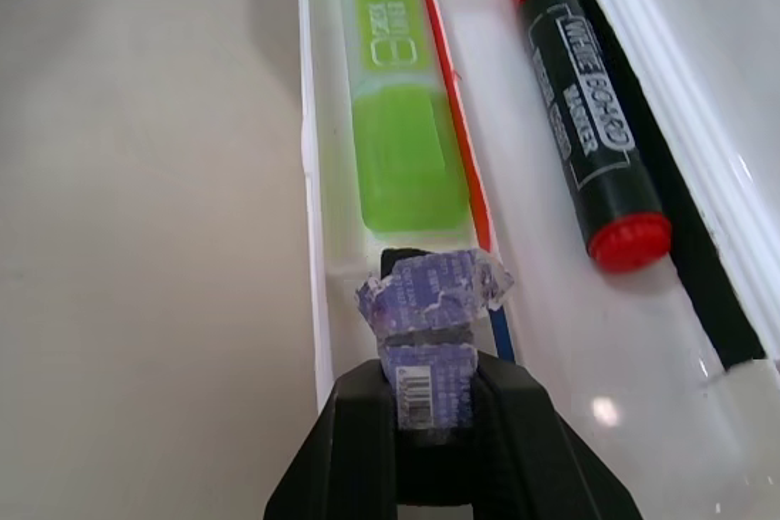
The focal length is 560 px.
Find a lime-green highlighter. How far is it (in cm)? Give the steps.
Pixel: (412, 186)
Endpoints: (352, 111), (448, 101)
Size in pixels = sqrt((448 - 352)^2 + (111 - 101)^2) = 97 px
Real size: about 2.3 cm
Depth = focal length * real size / size in pixels = 560 * 2.3 / 97 = 13.3 cm
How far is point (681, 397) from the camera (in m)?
0.112
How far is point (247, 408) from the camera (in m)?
0.109
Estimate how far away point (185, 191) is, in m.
0.138
